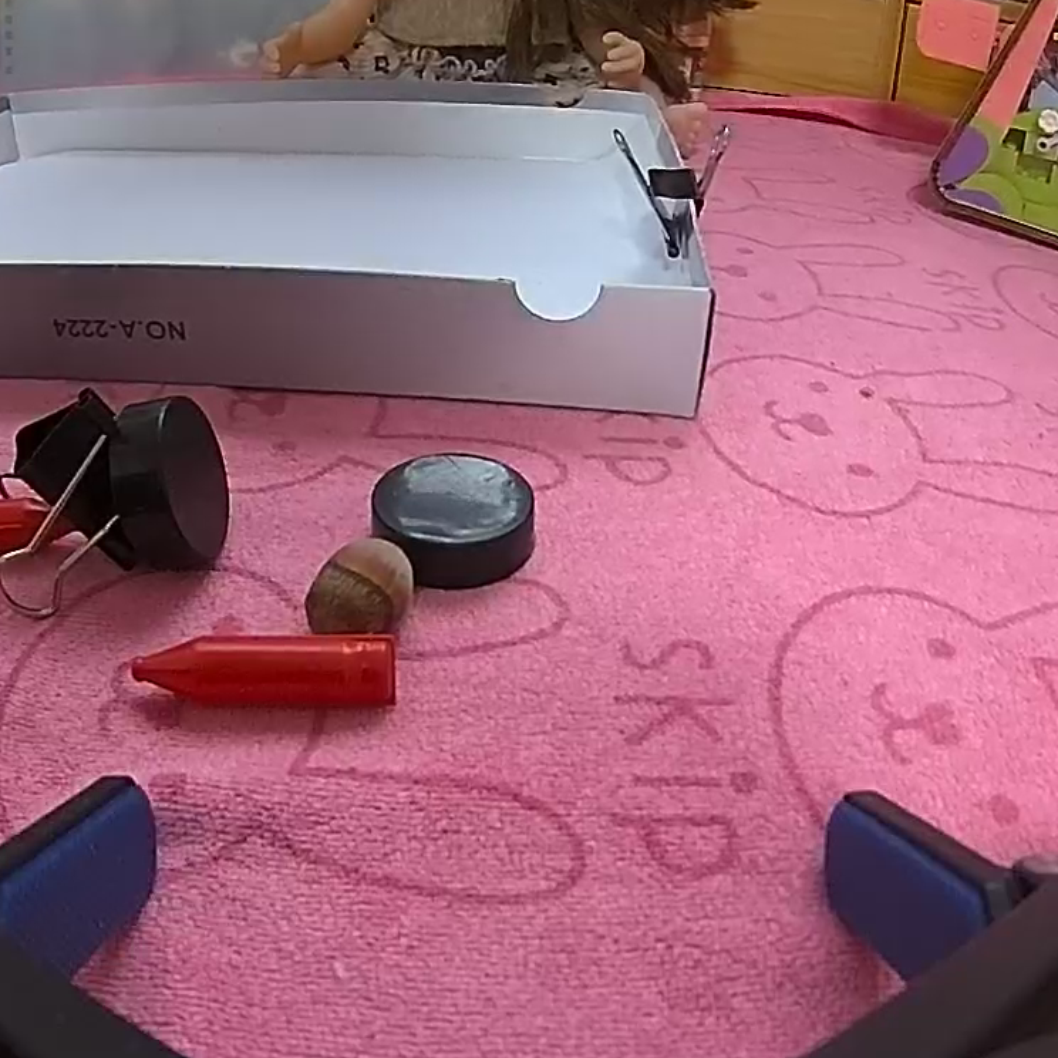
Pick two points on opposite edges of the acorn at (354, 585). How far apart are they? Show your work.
Physical size ≈ 1.9 cm
Opposite edges: (312, 585), (414, 585)
Apparent size = 414 − 312 = 102 px
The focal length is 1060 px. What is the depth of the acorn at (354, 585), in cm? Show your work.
Depth = focal length × physical size / apparent size = 1060 × 1.9 / 102 = 19.7 cm
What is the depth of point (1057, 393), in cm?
29.6
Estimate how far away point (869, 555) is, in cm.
22.4
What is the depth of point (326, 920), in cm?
14.8
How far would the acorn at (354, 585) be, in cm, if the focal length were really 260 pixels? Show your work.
Depth = focal length × physical size / apparent size = 260 × 1.9 / 102 = 4.8 cm
